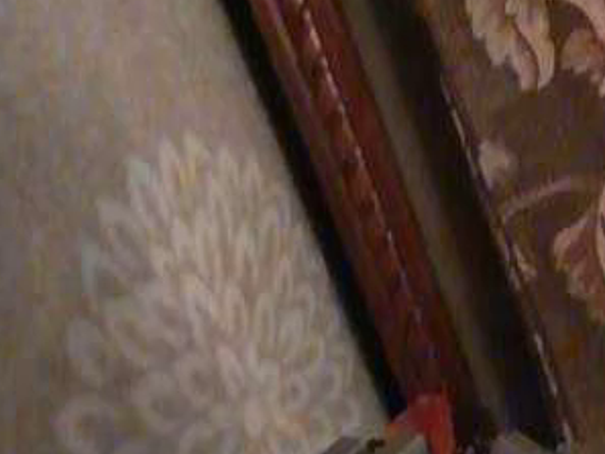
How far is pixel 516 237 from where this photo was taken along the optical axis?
1.973ft

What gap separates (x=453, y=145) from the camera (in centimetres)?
68.0

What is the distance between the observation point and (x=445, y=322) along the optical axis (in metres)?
0.768

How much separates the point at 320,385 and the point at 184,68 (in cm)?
31.4

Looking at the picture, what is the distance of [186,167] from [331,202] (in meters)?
0.159

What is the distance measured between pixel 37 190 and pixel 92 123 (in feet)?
0.243

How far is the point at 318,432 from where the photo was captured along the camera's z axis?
0.777 m

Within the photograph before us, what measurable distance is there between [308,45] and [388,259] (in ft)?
0.662

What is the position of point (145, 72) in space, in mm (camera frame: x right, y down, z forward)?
(-142, -109, 650)

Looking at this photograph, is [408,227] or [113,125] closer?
[113,125]

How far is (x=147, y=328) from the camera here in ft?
1.951

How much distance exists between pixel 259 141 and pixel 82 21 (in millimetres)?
233

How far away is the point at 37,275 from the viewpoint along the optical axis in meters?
0.518

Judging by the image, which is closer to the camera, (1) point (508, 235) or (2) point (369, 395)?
(1) point (508, 235)

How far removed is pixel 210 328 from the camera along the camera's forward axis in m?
0.659

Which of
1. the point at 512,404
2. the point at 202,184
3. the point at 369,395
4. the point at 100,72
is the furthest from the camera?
the point at 369,395

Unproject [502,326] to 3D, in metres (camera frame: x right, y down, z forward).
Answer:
(0.231, 0.086, 0.741)

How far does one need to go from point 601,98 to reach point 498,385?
1.088 feet

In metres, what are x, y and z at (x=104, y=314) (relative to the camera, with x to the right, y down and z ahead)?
(-0.152, 0.051, 0.560)

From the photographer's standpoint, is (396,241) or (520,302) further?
(396,241)

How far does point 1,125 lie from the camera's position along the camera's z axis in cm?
51.7

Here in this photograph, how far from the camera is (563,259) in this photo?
23.37 inches

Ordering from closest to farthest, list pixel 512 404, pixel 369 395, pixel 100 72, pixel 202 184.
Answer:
pixel 100 72 < pixel 202 184 < pixel 512 404 < pixel 369 395
